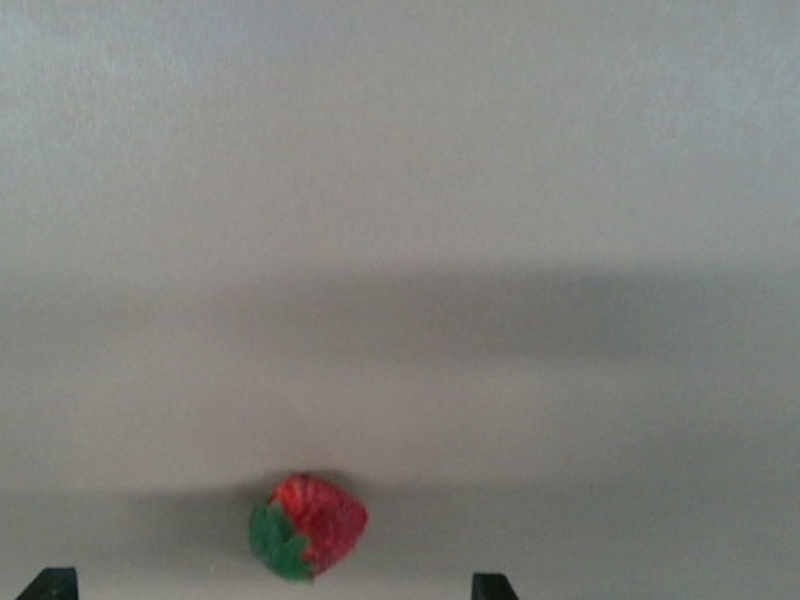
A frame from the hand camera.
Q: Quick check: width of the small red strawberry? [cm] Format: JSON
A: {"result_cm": 3.3}
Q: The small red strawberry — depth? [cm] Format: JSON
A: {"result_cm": 20.4}
